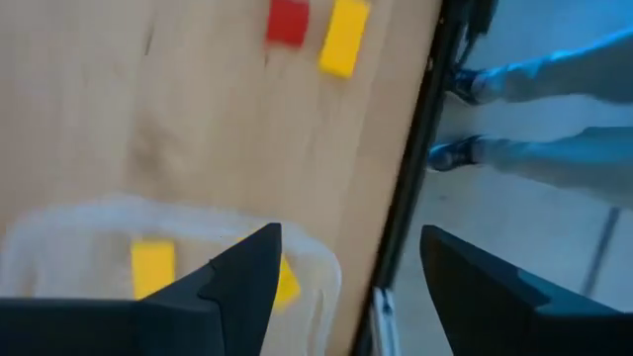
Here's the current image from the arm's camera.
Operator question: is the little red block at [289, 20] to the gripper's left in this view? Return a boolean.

true

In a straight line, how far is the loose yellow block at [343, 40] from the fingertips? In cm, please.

The loose yellow block at [343, 40] is located 23.6 cm from the end effector's fingertips.

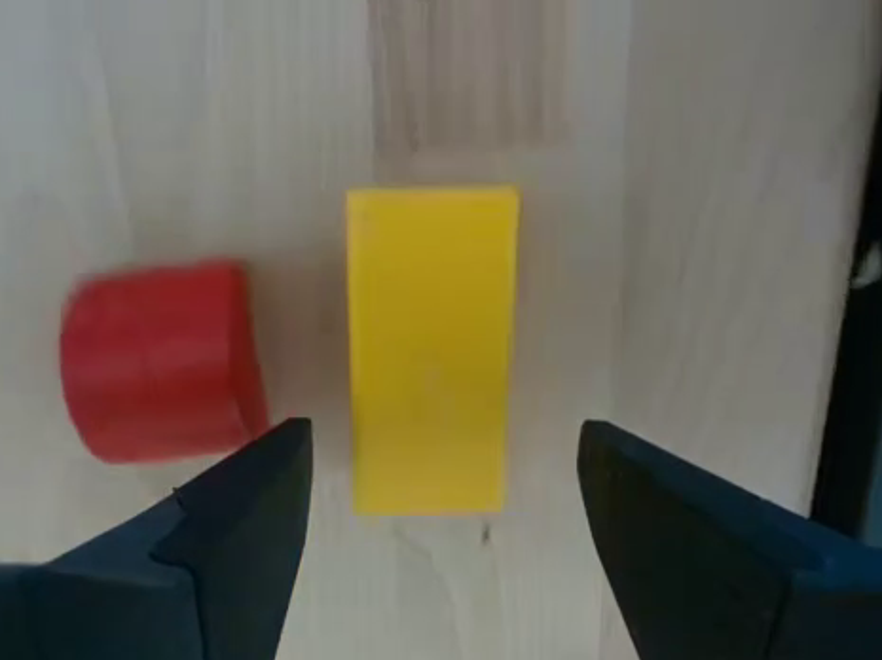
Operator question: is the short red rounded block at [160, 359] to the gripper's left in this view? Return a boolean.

true

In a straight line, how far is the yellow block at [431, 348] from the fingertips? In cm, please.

The yellow block at [431, 348] is located 1.9 cm from the end effector's fingertips.

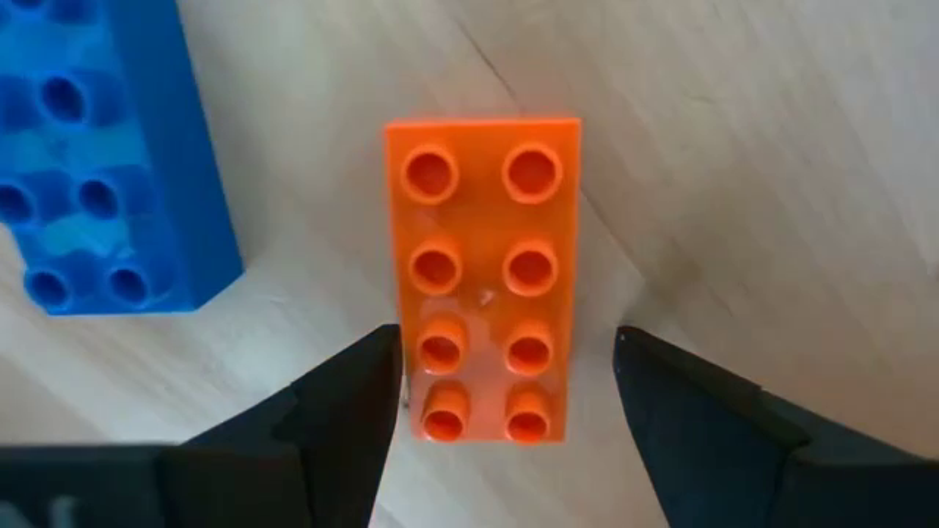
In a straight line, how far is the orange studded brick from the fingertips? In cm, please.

The orange studded brick is located 2.7 cm from the end effector's fingertips.

